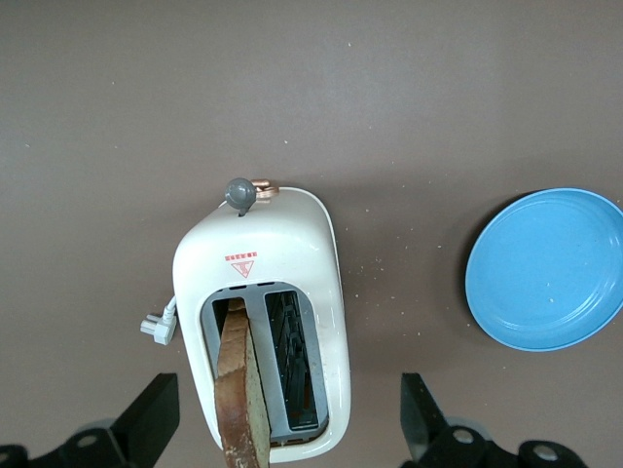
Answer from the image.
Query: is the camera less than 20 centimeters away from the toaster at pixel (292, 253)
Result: no
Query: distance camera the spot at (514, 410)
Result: It's about 51 centimeters away.
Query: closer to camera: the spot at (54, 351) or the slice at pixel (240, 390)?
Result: the slice at pixel (240, 390)
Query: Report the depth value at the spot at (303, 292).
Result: The depth is 29 centimeters.
